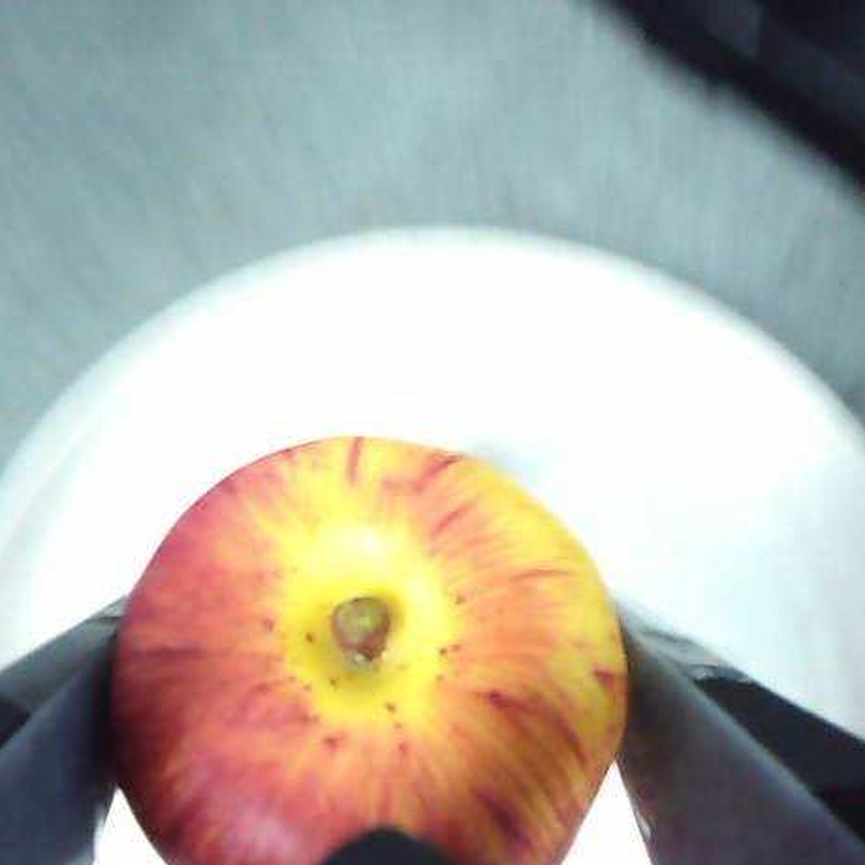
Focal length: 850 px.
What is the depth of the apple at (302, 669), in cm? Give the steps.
Physical span: about 6.1 cm
Edge pixels: (113, 669), (625, 669)
Apparent span = 625 - 113 = 512 px
Depth = focal length * physical span / apparent span = 850 * 6.1 / 512 = 10.1 cm
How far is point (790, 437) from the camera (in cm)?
18.3
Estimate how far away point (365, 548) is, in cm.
9.9
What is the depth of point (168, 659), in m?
0.097
